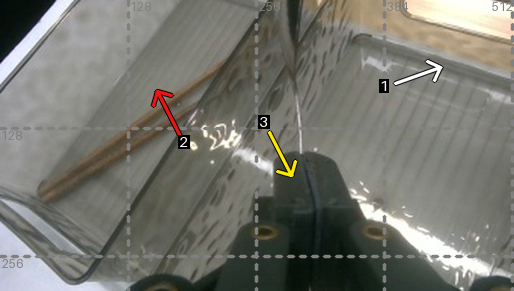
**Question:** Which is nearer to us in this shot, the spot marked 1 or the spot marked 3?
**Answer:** The spot marked 3.

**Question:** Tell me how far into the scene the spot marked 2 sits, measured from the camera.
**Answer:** 11.9 inches.

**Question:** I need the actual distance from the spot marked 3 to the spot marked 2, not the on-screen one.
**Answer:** 9.5 inches.

